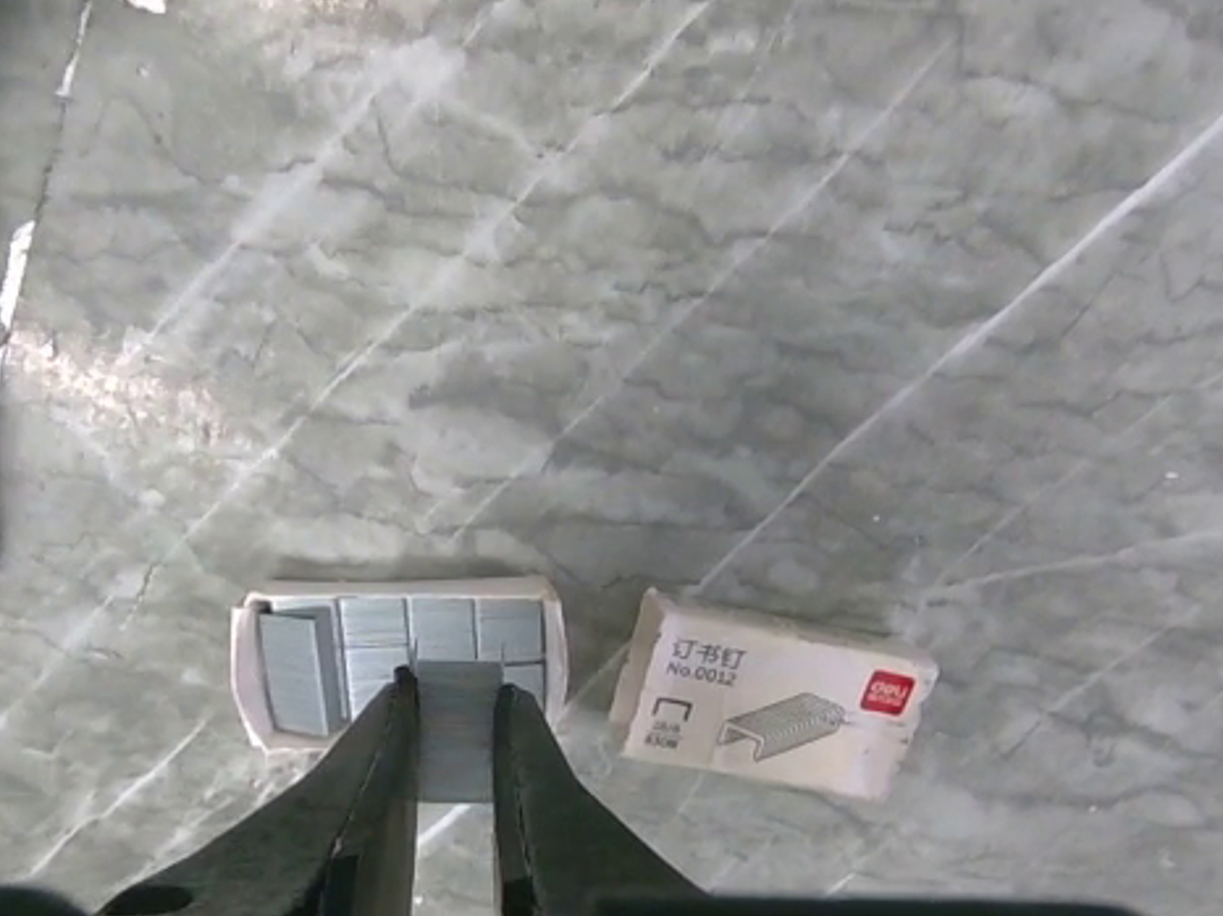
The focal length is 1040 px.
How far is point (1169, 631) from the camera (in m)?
0.207
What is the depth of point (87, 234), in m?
0.177
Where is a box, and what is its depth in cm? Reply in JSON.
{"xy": [778, 702], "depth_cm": 19.3}
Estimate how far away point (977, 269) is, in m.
0.181
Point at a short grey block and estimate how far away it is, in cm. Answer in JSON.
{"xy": [510, 623], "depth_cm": 19.2}
